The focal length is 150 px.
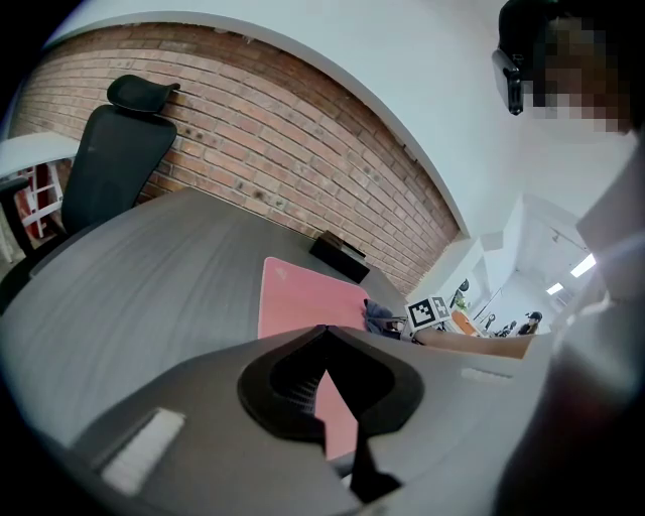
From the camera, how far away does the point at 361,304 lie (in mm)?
491

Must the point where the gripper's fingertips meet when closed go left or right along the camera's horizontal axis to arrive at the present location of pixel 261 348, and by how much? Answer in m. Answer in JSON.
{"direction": "left", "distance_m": 0.041}

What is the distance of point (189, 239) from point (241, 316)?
23.6 centimetres

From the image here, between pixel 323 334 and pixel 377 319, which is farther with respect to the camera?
pixel 377 319

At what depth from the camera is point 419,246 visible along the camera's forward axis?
42.52 inches

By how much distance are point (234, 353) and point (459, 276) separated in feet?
5.788

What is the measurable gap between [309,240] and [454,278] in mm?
1387

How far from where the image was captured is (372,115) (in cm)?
54.8

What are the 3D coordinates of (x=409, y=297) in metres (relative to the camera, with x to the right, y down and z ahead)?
(0.859, 0.436, 1.377)

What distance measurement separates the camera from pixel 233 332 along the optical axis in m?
0.200

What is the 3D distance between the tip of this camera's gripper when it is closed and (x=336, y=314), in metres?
0.287

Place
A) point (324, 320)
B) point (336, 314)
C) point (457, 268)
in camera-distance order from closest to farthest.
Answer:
point (324, 320), point (336, 314), point (457, 268)

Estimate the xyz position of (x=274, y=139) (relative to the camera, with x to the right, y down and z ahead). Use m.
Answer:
(-0.200, -0.469, 0.520)

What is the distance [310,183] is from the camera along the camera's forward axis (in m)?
0.656

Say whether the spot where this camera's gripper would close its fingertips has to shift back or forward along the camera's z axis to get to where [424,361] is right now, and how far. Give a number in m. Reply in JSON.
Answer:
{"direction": "back", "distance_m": 0.056}

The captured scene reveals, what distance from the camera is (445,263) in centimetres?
118.7

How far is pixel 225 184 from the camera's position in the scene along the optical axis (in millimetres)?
552

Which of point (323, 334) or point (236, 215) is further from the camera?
point (236, 215)

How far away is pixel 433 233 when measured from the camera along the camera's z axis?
105.6 cm

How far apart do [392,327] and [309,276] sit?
28.3 centimetres

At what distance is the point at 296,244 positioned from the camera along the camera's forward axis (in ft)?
2.046

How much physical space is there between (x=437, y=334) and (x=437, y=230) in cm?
109.5

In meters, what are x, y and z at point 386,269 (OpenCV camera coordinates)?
(0.472, 0.115, 1.096)

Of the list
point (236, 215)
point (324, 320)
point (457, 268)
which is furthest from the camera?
point (457, 268)

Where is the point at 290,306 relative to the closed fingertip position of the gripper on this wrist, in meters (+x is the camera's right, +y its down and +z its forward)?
(-0.080, 0.061, 0.207)

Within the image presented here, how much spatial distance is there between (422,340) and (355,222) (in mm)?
658
